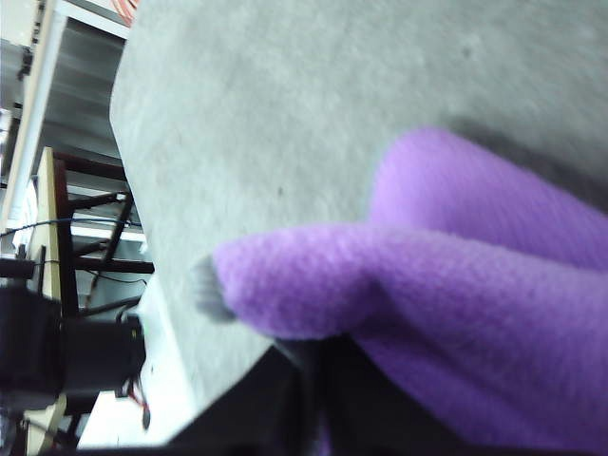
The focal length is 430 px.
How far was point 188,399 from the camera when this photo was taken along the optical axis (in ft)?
0.976

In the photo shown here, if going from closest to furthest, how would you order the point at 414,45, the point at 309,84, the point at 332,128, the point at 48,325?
the point at 414,45 < the point at 332,128 < the point at 309,84 < the point at 48,325

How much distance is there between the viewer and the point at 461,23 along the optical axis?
0.164 meters

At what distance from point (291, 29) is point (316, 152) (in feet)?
0.296

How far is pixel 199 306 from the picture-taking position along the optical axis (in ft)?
0.276

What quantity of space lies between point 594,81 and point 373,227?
85 mm

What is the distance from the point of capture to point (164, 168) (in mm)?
406

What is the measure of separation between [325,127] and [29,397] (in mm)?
294

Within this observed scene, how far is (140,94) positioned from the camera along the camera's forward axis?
0.513 meters

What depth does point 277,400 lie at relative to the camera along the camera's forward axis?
0.259 feet

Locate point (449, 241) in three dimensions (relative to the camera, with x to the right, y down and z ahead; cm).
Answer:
(3.0, 0.3, 9.2)

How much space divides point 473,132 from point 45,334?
0.332 m

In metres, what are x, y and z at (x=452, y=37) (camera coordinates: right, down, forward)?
(0.054, -0.073, 0.166)

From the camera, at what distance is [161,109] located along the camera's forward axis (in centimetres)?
44.0

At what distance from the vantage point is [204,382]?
28.3 cm

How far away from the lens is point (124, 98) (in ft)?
1.860

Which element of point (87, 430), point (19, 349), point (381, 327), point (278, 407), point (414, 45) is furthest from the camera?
point (87, 430)

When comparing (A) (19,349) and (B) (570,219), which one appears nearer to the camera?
(B) (570,219)

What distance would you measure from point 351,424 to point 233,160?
24.5 centimetres

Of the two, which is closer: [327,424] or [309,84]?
[327,424]

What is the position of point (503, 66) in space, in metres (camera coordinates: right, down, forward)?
(0.065, -0.055, 0.147)

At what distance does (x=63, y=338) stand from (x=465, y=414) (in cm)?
34.6

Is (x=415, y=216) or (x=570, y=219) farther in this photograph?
(x=415, y=216)
